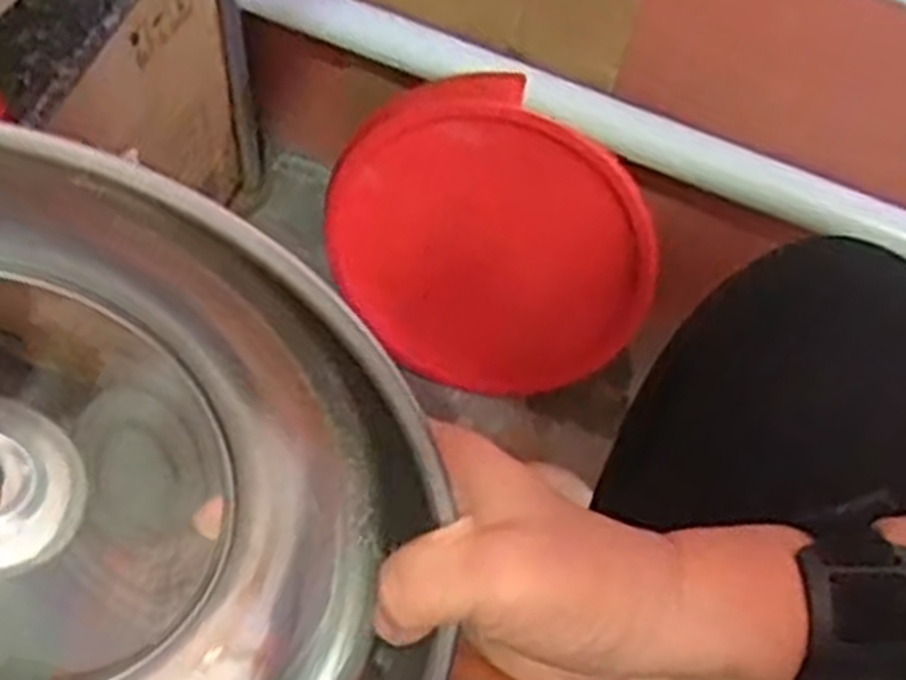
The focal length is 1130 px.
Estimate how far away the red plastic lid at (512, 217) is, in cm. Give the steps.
Opposite edges: (324, 240), (658, 240)
Physical size ≈ 24.8 cm
Apparent size = 658 - 324 = 334 px
Distance = focal length · physical size / apparent size = 1130 · 24.8 / 334 = 83.9 cm
